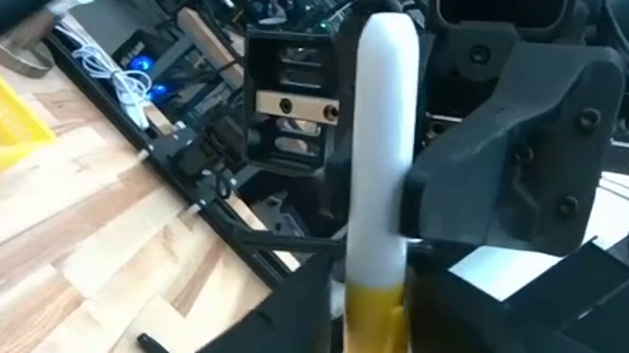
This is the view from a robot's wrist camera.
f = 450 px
<question>How far is point (365, 312) away from point (94, 294)?
A: 0.38 m
B: 0.59 m</question>
<answer>A</answer>
<question>Which of point (180, 164) or point (94, 294) is the shorter distance from the camera?
A: point (94, 294)
B: point (180, 164)</question>
<answer>A</answer>
<question>Could you check if point (365, 118) is closer to the camera than 0.06 m?
A: Yes
B: No</question>
<answer>B</answer>
<question>What depth would a depth sensor at the camera report for point (149, 15)?
A: 8.36 m
B: 33.50 m
C: 4.18 m
D: 16.74 m</question>
<answer>C</answer>
<question>Tell me whether point (365, 312) is closer to the camera than point (152, 2).
A: No
B: Yes</question>
<answer>B</answer>
<question>What's the range from the camera to point (70, 74)?
A: 0.64 m
B: 0.33 m</question>
<answer>A</answer>
<question>Please determine how far apart point (149, 15) and point (152, 2) are.
A: 0.42 m
B: 2.03 m
C: 0.19 m
D: 0.92 m</question>
<answer>C</answer>
